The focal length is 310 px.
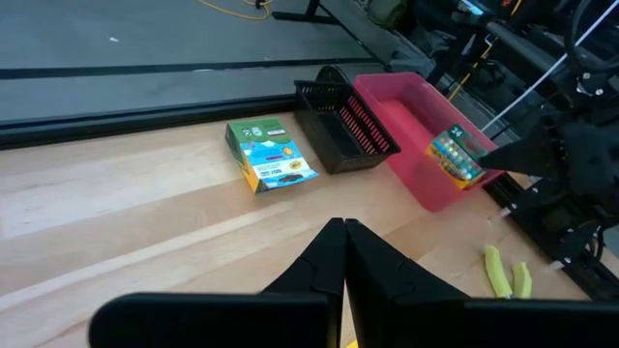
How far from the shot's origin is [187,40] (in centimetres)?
201.2

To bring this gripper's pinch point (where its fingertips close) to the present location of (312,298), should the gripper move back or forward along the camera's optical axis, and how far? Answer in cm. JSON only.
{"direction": "back", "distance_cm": 7.4}

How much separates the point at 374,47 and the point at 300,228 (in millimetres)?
3097

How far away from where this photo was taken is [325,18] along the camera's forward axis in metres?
3.105

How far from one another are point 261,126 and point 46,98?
146.8 cm

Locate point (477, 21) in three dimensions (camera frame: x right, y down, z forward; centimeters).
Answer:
(96.5, -91.1, 181.6)

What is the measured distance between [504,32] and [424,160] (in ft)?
2.092

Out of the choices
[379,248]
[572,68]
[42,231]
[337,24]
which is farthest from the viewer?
[337,24]

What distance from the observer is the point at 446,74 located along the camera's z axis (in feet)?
8.089

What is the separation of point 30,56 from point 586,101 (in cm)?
203.7

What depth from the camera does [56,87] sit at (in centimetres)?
140.5

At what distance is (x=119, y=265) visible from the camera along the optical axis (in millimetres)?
272

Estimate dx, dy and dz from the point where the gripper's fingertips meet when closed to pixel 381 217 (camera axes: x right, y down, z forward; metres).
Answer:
(0.085, 0.036, 0.321)

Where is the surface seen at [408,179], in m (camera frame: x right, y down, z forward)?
(0.148, 0.003, 0.483)

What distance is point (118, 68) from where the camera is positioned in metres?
1.632

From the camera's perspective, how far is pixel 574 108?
311 millimetres

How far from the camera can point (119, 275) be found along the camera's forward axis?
0.267 metres

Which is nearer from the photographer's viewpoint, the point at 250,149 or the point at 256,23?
the point at 250,149

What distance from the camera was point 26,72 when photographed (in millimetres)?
1405

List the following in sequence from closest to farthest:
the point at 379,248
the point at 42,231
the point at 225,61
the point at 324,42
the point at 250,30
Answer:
the point at 379,248, the point at 42,231, the point at 225,61, the point at 250,30, the point at 324,42

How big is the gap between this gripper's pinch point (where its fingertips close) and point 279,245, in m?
0.246

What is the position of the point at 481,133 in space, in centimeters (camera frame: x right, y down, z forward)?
(30.7, -7.9, 56.7)

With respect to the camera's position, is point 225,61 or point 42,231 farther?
point 225,61

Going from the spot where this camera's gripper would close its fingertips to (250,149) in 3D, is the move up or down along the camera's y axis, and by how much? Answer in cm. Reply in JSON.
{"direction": "up", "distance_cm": 5.3}

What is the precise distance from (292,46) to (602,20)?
2.100 meters

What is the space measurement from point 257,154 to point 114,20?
2074 millimetres

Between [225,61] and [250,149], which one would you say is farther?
[225,61]
